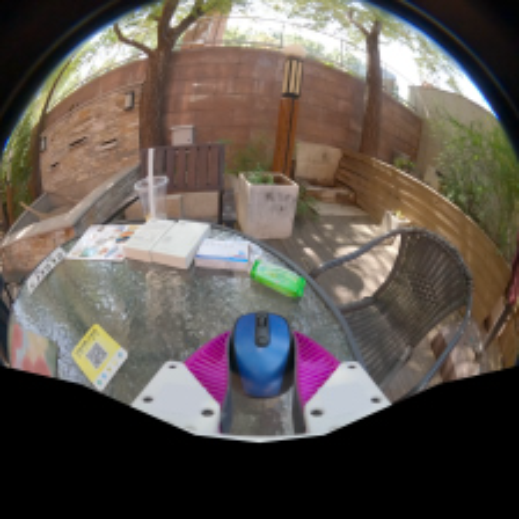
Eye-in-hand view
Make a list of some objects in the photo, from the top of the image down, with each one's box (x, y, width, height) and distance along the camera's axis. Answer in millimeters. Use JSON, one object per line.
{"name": "white box", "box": [171, 125, 24, 21], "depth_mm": 2372}
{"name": "brown wooden chair", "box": [141, 144, 84, 81], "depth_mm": 959}
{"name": "white planter pot", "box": [236, 174, 63, 65], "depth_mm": 1616}
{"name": "clear plastic cup", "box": [134, 176, 35, 44], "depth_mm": 421}
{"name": "white box", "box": [151, 220, 60, 49], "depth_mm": 353}
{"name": "white box", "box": [123, 220, 53, 42], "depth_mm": 346}
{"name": "black wicker chair", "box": [310, 227, 163, 172], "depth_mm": 554}
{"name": "white box", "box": [195, 239, 55, 32], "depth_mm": 360}
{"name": "green plastic bottle", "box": [250, 260, 56, 37], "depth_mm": 328}

